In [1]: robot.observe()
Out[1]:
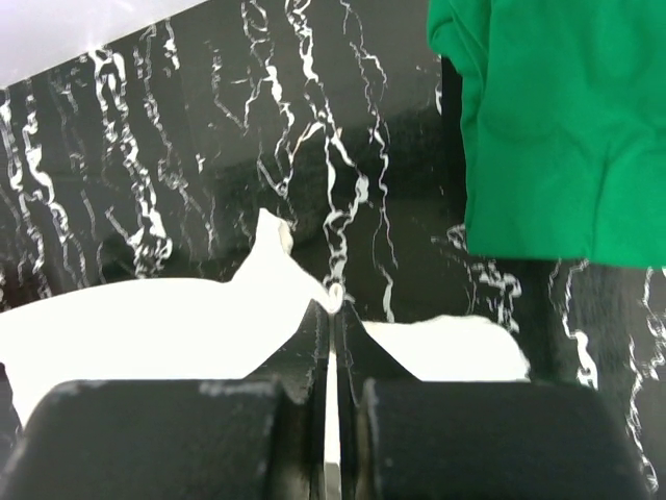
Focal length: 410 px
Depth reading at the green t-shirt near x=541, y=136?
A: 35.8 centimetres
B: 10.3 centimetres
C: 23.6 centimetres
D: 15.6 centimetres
C

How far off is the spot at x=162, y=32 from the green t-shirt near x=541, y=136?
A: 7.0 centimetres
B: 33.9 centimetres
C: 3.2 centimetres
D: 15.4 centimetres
B

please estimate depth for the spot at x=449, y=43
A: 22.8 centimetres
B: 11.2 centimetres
A

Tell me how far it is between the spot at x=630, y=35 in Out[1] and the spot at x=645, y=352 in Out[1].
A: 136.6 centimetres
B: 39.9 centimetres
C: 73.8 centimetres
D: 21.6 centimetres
D

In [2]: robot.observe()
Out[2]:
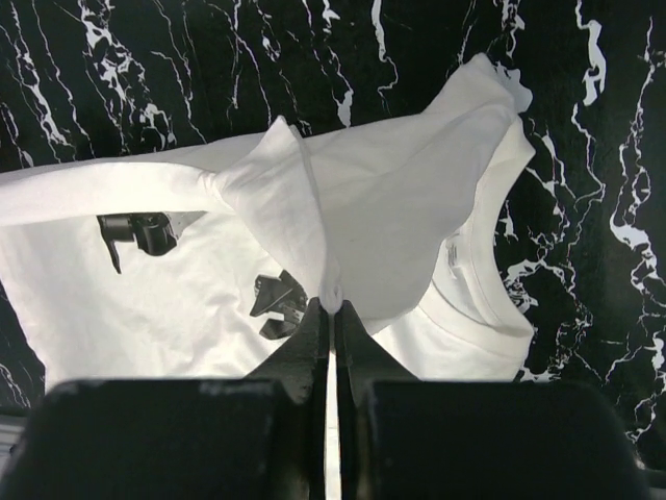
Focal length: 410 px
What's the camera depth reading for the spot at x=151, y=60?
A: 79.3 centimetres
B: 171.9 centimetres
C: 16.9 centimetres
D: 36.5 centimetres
D

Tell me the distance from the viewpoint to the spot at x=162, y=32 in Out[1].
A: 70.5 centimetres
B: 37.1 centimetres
B

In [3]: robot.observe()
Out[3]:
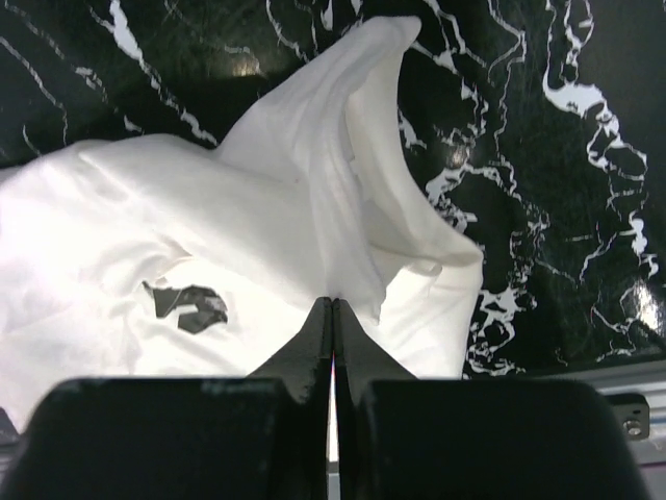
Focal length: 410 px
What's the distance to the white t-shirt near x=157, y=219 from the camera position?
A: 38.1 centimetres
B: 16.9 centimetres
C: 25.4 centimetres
C

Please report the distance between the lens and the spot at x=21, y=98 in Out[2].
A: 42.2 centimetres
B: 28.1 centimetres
A

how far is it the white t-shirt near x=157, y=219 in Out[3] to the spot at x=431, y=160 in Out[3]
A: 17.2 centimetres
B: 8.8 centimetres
A

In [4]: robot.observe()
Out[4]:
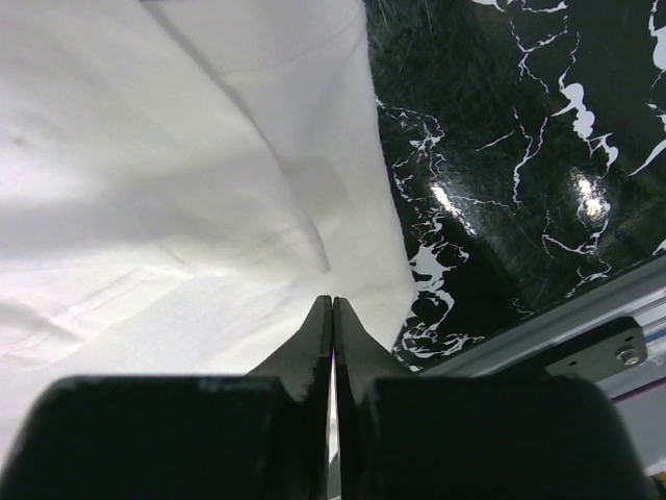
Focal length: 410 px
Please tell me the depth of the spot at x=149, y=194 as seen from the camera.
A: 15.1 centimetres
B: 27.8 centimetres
A

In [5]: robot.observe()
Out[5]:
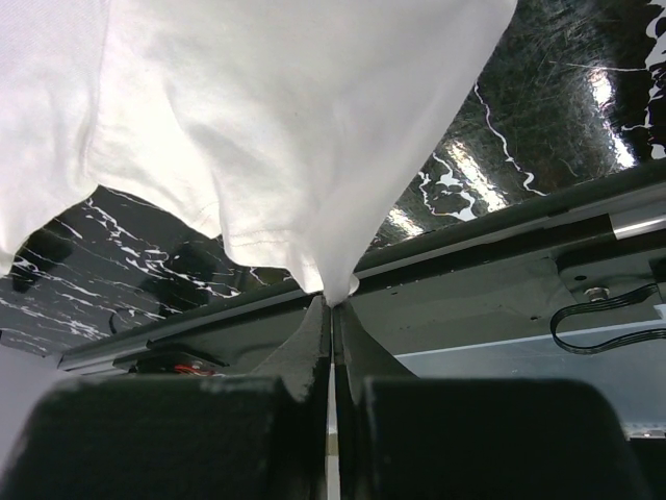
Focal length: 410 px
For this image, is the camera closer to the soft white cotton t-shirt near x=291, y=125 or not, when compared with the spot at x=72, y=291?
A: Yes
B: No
A

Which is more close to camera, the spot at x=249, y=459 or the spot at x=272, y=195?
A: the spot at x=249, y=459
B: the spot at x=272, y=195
A

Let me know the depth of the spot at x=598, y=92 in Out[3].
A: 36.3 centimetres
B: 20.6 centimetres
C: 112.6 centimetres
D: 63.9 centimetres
B

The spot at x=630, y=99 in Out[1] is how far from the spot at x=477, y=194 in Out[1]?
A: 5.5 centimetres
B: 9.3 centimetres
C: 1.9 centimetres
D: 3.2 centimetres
B

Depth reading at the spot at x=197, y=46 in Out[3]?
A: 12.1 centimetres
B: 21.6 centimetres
B

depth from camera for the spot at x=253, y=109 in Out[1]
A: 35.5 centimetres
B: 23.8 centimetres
A

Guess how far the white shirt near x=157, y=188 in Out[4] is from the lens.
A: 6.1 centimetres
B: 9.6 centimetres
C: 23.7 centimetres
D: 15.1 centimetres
D

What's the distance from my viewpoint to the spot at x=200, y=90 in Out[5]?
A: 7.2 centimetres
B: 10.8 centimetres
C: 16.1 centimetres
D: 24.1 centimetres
C

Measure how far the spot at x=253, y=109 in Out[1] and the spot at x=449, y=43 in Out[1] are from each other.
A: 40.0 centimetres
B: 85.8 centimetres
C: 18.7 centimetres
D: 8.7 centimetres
C

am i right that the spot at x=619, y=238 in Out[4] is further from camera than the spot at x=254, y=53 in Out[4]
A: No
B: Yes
B

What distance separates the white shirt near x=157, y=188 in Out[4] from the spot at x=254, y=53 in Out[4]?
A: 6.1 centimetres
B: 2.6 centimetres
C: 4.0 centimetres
A

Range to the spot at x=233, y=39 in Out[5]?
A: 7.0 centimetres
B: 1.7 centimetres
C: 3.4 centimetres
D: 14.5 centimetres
D

